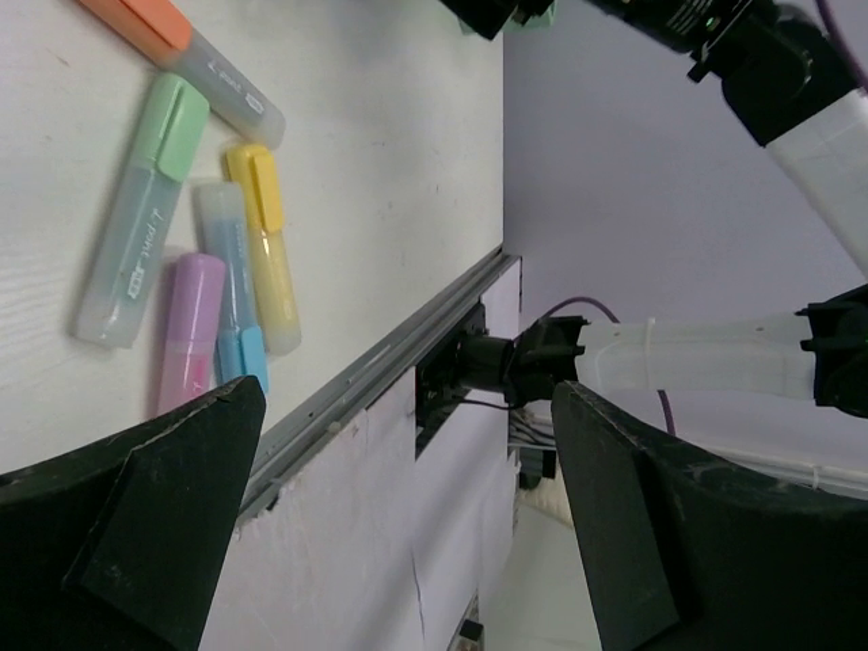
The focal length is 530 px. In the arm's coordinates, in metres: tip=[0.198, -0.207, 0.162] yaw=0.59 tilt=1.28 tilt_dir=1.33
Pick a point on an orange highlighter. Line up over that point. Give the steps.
Orange highlighter: at (152, 26)
Going straight down, the gripper lands at: (62, 348)
Gap right in the image: about 0.035 m
Gap up in the image: about 0.123 m
Image right, in the arm's axes = (cos(yaw), sin(yaw)) = (cos(0.59), sin(0.59)) = (0.831, 0.556)
Image up, in the arm's axes = (-sin(yaw), cos(yaw)) = (-0.556, 0.831)
Move = gap right * image right + gap up * image up = 0.035 * (0.831, 0.556) + 0.123 * (-0.556, 0.831) = (-0.039, 0.122) m
Target = tip + move = (0.198, -0.207) + (-0.039, 0.122) = (0.159, -0.085) m
Length of the move = sqrt((-0.039)^2 + 0.122^2) = 0.128 m
Already lined up (within 0.02 m)? 0.128 >= 0.02, so no
